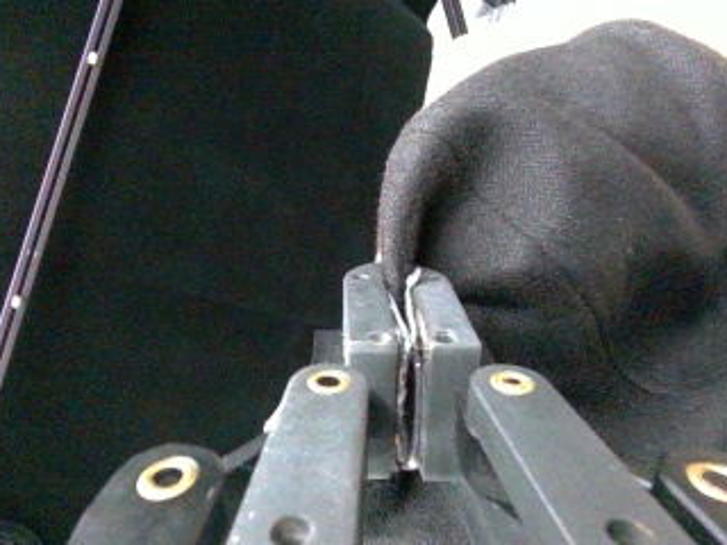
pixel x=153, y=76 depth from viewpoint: 108.8 centimetres
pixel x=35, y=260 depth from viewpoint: 101.9 centimetres
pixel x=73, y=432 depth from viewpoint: 116.3 centimetres
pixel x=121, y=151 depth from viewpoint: 108.4 centimetres
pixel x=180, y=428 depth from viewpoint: 130.5 centimetres
